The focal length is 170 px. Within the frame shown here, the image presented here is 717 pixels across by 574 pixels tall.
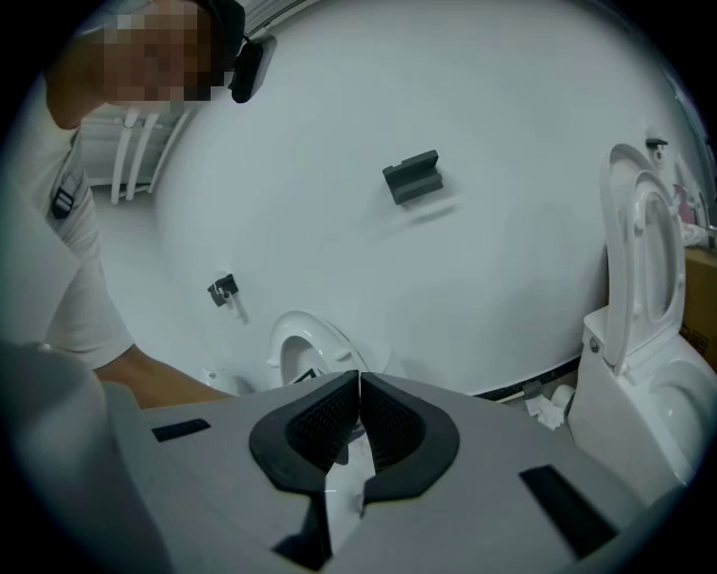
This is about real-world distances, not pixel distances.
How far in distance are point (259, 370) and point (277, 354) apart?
838 mm

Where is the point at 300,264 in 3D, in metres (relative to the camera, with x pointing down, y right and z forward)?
(-0.109, -0.261, 0.696)

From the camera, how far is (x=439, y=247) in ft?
1.764

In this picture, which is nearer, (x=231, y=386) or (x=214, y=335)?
(x=231, y=386)

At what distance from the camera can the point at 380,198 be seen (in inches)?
21.27

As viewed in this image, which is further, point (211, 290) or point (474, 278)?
point (211, 290)

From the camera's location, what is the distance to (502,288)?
513 mm

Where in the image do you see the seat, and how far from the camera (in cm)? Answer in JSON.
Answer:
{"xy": [301, 344], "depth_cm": 43.5}

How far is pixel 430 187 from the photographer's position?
0.484 meters

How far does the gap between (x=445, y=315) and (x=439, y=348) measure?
15.2 cm

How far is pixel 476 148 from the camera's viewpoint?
39.9 cm

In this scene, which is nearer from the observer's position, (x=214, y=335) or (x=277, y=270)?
(x=277, y=270)

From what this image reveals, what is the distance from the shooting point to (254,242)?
0.729 metres

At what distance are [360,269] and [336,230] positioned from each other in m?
0.174

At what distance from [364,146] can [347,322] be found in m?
0.691

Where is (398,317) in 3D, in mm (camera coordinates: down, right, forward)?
(113, 144, 654)

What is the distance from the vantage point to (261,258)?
2.445 feet

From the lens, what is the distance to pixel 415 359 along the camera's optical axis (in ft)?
2.269
